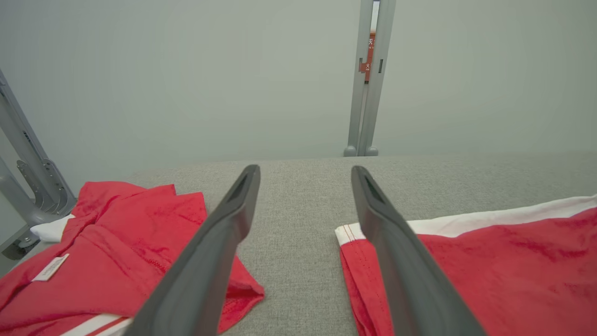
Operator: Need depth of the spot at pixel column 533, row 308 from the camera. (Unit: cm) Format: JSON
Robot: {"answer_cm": 15.7}
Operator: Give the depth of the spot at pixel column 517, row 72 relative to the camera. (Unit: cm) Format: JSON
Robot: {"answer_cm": 60.7}
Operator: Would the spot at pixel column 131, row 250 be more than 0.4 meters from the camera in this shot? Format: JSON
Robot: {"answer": false}
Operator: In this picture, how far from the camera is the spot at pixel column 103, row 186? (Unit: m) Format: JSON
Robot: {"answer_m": 0.305}
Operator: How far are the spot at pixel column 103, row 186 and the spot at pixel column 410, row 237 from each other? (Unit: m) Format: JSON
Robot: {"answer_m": 0.383}
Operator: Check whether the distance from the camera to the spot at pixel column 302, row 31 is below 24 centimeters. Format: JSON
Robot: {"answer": false}
